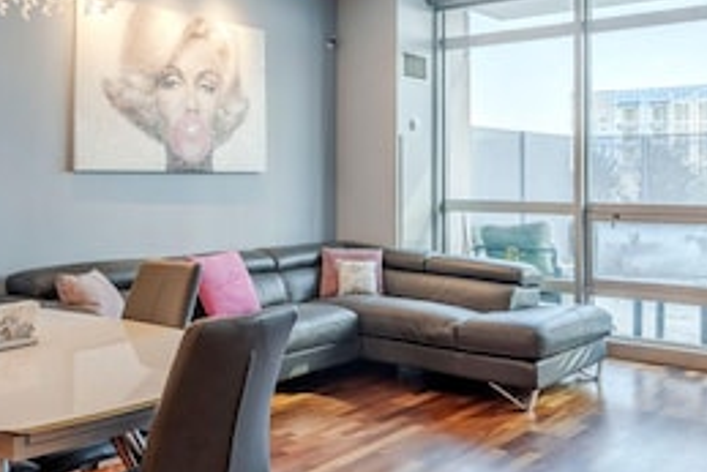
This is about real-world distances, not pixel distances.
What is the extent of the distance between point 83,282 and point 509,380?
2.37m

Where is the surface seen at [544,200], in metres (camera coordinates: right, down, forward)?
(1.45, -0.29, 6.28)

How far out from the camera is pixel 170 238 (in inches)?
214

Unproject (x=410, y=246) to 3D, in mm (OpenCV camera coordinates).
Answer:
(444, 68, 6487)

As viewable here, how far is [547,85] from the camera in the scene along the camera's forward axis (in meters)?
6.20

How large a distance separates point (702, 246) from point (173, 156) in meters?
3.57

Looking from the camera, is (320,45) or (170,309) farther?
(320,45)

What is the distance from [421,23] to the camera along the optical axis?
6.58 meters

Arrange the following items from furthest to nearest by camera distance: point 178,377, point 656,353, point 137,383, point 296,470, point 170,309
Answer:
point 656,353, point 296,470, point 170,309, point 137,383, point 178,377

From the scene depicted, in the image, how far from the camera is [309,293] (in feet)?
19.3

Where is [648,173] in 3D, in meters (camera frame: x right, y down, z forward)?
(2.06, -0.45, 5.76)

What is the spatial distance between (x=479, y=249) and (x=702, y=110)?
1996mm

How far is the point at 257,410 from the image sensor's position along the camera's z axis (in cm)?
196

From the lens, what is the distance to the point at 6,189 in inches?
177

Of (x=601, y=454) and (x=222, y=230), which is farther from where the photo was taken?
(x=222, y=230)

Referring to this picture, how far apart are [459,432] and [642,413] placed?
1073mm

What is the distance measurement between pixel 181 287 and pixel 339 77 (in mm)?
3917

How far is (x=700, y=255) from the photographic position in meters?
5.57

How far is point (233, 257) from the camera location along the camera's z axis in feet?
17.1

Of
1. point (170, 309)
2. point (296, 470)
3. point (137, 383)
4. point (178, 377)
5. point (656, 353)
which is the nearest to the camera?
point (178, 377)

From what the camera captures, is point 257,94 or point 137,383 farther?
point 257,94

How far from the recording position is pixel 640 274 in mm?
5828

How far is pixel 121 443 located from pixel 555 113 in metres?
4.54
